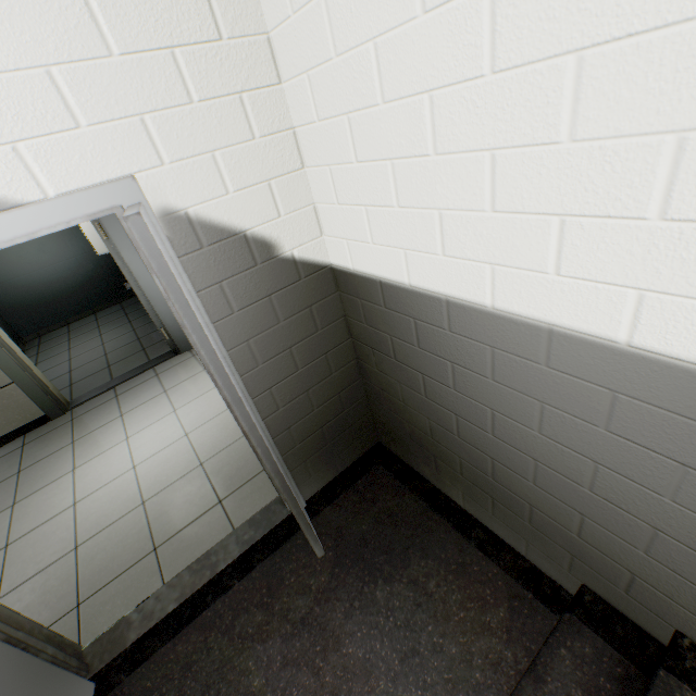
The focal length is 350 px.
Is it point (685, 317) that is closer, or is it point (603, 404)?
point (685, 317)

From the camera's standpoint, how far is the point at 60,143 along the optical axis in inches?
45.7

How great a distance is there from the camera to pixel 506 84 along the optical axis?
0.85 metres

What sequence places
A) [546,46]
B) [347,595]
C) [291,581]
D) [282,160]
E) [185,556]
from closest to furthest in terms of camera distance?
[546,46] < [282,160] < [347,595] < [291,581] < [185,556]

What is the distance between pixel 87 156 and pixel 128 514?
8.72 feet

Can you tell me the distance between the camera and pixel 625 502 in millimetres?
1193

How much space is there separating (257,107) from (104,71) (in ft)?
1.76

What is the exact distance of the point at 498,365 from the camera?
134 centimetres

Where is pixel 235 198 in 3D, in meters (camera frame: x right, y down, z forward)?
(-0.50, -0.66, 1.54)

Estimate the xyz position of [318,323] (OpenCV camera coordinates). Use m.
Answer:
(-0.18, -0.14, 2.04)

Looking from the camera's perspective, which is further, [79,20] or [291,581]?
[291,581]

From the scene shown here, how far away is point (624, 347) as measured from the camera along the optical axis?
0.94m

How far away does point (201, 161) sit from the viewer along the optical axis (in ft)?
4.66

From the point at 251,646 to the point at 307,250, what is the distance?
83.8 inches

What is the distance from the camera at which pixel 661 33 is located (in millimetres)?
618

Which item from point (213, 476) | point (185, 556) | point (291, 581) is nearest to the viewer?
point (291, 581)

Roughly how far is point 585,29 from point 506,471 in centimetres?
157

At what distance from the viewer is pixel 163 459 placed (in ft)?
10.5

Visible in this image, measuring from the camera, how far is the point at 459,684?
61.4 inches

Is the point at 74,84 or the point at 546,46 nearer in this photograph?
the point at 546,46

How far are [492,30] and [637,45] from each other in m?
0.32

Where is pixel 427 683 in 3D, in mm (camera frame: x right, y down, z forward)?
(364, 1529, 1586)

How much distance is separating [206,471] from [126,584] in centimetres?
87
